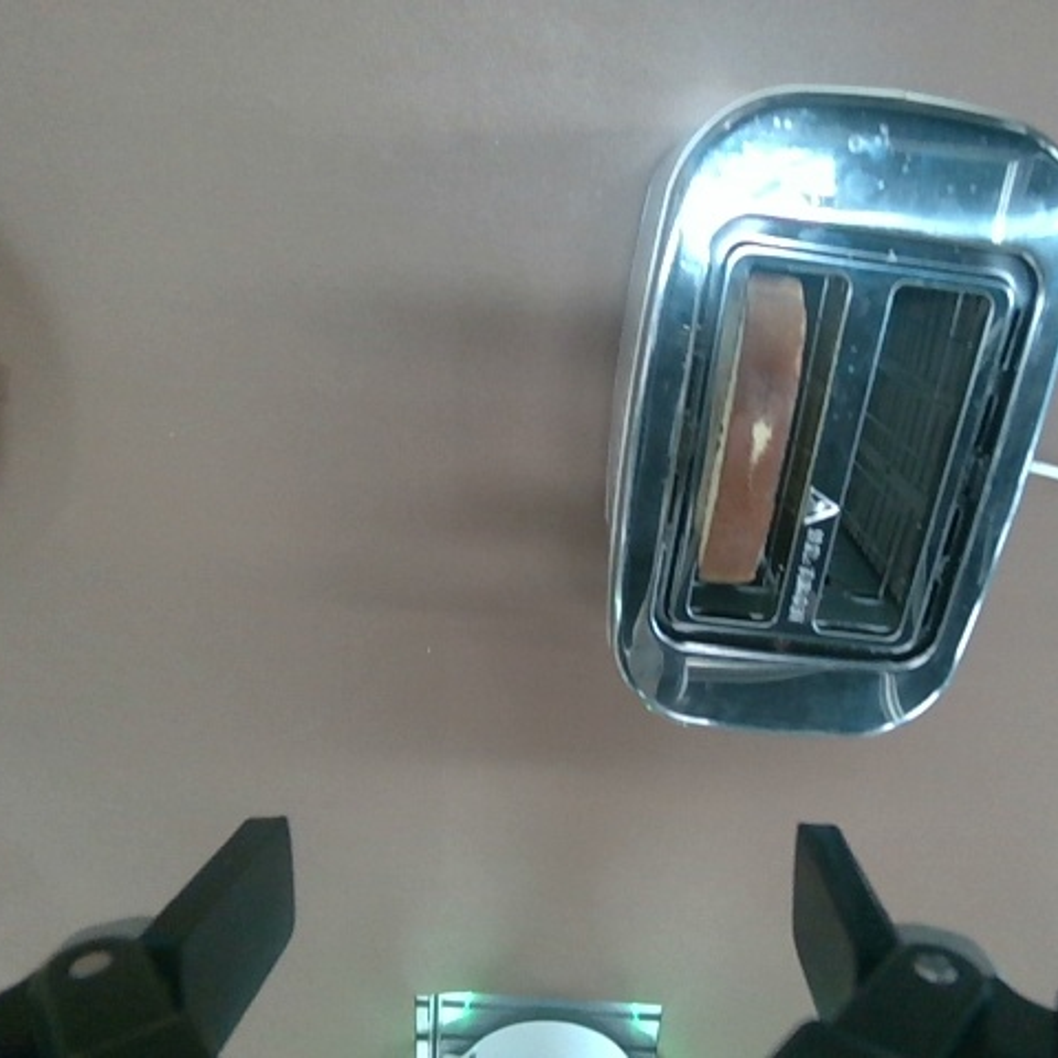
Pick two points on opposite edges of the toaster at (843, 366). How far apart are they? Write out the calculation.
True span ≈ 24.7 cm
Opposite edges: (789, 730), (885, 94)
Apparent span = √((885 - 789)² + (730 - 94)²) = 643 px
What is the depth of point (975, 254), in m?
0.29
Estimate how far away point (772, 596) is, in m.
0.35
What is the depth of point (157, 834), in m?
0.61
